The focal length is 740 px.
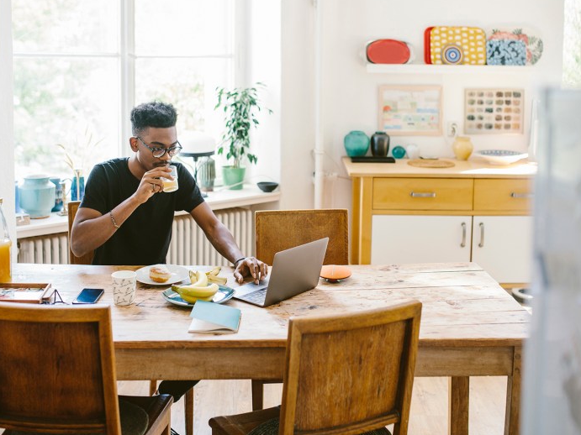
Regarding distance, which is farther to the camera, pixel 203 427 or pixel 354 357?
pixel 203 427

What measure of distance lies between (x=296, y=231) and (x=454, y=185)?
1435 mm

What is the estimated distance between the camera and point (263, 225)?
2817 millimetres

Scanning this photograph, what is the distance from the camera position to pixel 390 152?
14.8ft

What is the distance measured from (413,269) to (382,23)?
231cm

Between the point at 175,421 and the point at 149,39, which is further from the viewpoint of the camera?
the point at 149,39

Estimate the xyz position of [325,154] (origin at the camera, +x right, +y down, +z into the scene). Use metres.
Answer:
(0.21, -0.39, 4.50)

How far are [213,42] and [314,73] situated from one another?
0.63 m

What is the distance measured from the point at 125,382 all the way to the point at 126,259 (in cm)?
77

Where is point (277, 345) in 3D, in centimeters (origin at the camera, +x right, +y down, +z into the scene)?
(-3, 32, 186)

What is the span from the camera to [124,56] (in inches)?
159

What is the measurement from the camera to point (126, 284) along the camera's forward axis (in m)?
2.08

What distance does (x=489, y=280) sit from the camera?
2.42 m

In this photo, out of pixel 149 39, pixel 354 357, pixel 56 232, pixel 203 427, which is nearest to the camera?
pixel 354 357

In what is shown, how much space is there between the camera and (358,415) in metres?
1.75

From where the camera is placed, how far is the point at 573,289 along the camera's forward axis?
0.48 meters

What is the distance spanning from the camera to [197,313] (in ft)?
6.40

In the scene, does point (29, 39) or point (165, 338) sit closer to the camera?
point (165, 338)

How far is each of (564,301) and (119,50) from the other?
3.85m

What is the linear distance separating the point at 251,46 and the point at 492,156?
5.09 ft

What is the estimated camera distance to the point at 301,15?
4.20 m

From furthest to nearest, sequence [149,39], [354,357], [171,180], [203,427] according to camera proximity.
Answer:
[149,39], [203,427], [171,180], [354,357]

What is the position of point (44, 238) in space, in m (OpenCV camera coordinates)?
(-1.18, 0.10, 3.56)
